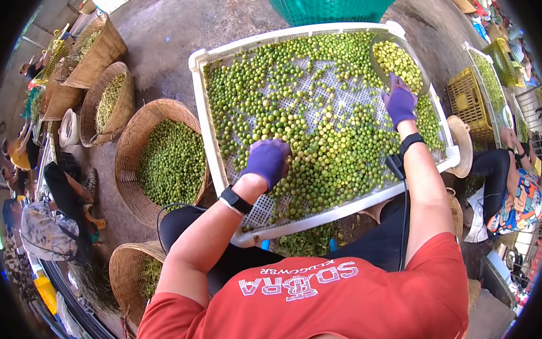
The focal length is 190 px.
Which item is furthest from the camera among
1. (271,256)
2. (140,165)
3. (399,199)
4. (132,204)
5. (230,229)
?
(140,165)

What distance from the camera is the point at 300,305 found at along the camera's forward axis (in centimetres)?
18.3

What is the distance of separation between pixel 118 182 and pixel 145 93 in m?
0.577

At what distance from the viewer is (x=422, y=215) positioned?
0.247 m

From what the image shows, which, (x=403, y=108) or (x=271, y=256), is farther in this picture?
(x=271, y=256)

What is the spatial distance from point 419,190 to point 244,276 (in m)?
0.353

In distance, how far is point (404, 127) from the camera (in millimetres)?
345

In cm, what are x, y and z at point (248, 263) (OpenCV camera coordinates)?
(-8.4, 34.4, 62.0)

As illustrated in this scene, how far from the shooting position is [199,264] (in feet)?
0.919

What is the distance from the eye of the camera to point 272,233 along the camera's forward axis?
0.446m

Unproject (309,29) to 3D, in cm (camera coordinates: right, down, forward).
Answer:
(12.7, -47.0, 48.6)

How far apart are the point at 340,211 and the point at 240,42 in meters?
0.570

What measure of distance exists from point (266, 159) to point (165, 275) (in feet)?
0.947

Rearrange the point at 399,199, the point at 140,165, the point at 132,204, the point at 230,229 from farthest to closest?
the point at 140,165, the point at 132,204, the point at 399,199, the point at 230,229

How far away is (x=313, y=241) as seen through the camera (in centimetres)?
75.8

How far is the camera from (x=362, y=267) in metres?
0.232

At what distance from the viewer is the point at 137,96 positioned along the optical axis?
886mm

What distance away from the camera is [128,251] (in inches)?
21.36

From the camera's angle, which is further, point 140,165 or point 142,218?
point 140,165

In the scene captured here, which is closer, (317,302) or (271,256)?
(317,302)

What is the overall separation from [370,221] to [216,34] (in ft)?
4.355

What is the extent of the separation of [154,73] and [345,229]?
138.2 cm

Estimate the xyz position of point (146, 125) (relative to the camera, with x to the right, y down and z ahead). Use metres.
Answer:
(-0.621, -0.222, 0.765)
